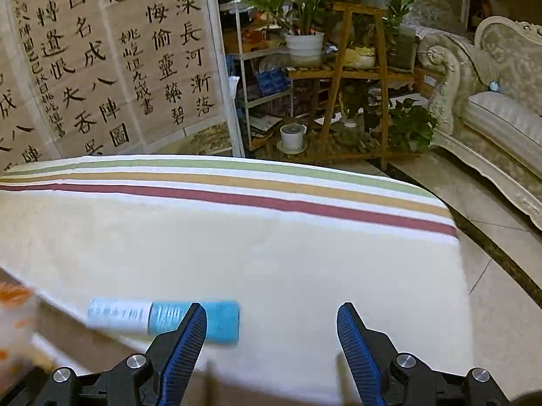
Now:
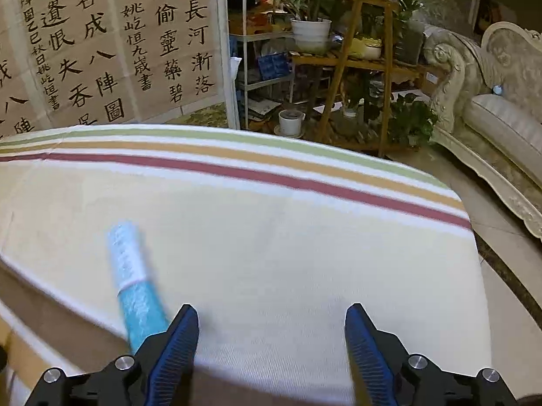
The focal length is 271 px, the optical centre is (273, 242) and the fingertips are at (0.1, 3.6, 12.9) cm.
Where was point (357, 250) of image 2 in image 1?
[342, 264]
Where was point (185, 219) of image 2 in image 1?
[186, 244]
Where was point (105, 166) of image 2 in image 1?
[112, 196]
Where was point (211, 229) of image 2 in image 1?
[209, 251]
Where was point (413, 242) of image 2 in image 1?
[396, 254]
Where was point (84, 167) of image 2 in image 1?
[92, 197]
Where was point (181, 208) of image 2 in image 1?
[182, 234]
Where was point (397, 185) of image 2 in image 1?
[382, 199]
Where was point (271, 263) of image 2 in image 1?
[265, 277]
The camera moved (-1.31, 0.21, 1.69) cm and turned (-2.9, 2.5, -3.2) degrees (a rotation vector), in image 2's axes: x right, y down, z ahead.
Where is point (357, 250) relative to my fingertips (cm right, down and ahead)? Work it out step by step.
Same point in image 1: (342, 264)
Lens distortion: small
Corrected for the turn = (342, 264) rotated by (2.9, -2.5, 3.2) degrees = (328, 254)
Parallax in x = 328 - 357 = -29 px
Pixels from centre = 328 - 273 = 55 px
Depth = (focal length * move right - pixels from centre * move ahead) / parallax = (271 * (-1.31) - 55 * 1.69) / (-29) = (-355.01 - 92.95) / (-29) = -447.96 / (-29) = 15.4 cm
Right of the camera = (x - centre x) * depth / focal length = (357 - 273) * 15.4 / 271 = 4.8 cm
Down from the camera = (y - centre y) * depth / focal length = (250 - 242) * 15.4 / 271 = 0.5 cm
From the fingertips = (right, down, depth) - fingertips = (4.8, 0.5, 15.4) - (0.1, 3.6, 12.9) = (4.7, -3.1, 2.5) cm
Would the fingertips close on that exact spot? no
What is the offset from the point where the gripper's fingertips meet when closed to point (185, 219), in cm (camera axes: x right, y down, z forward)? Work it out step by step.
Same point in image 1: (186, 244)
Lens distortion: small
Corrected for the turn = (186, 244) rotated by (2.9, -2.5, 3.2) degrees = (173, 225)
Parallax in x = 173 - 185 = -12 px
Pixels from centre = 173 - 273 = -100 px
Depth = (focal length * move right - pixels from centre * move ahead) / parallax = (271 * (-1.31) - (-100) * 1.69) / (-12) = (-355.01 - (-169)) / (-12) = -186.01 / (-12) = 15.5 cm
Right of the camera: about -5.3 cm
Down from the camera: about -1.3 cm
From the fingertips = (right, down, depth) - fingertips = (-5.3, -1.3, 15.5) - (0.1, 3.6, 12.9) = (-5.4, -4.9, 2.6) cm
Would the fingertips close on that exact spot? no
